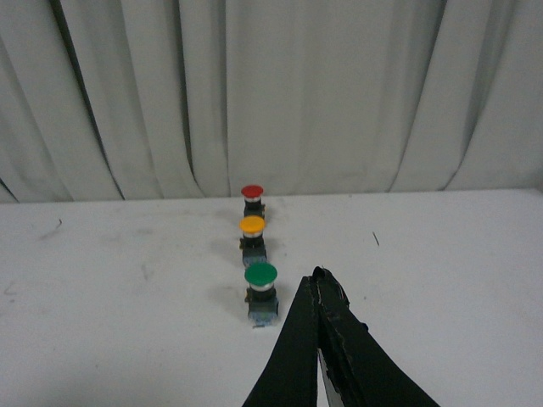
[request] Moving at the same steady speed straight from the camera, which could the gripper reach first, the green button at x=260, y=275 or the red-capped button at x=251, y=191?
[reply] the green button
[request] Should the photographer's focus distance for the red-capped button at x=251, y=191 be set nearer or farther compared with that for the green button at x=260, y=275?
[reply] farther
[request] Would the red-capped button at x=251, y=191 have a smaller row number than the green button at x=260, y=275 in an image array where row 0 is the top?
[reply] yes
